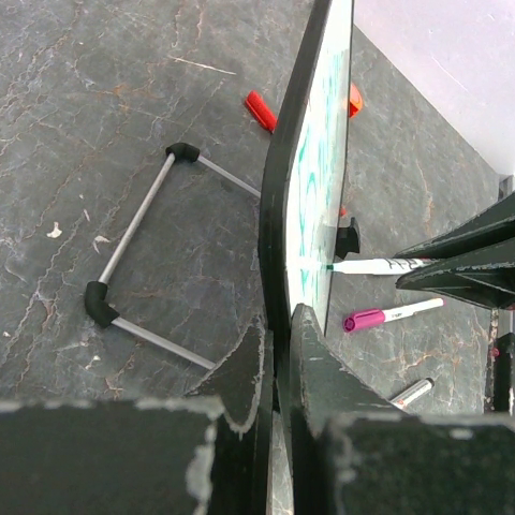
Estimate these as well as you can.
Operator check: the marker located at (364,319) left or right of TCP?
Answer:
right
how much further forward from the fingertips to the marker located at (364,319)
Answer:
11.5 centimetres
